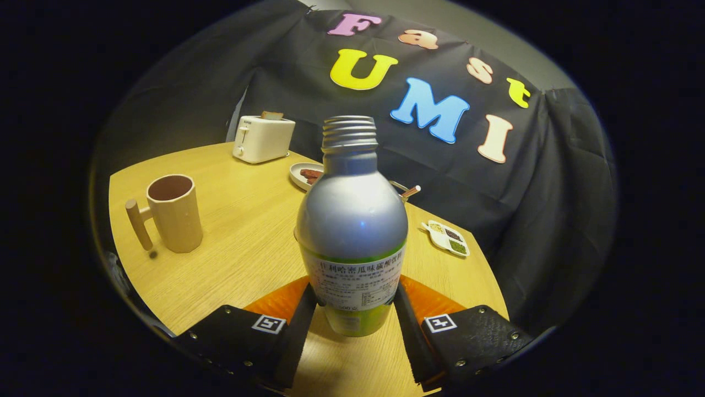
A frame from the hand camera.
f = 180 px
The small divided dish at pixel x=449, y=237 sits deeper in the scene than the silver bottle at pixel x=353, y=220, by 413 mm.
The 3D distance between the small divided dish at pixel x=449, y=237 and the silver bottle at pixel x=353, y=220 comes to 510 mm.
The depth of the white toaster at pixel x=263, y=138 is 504 mm.
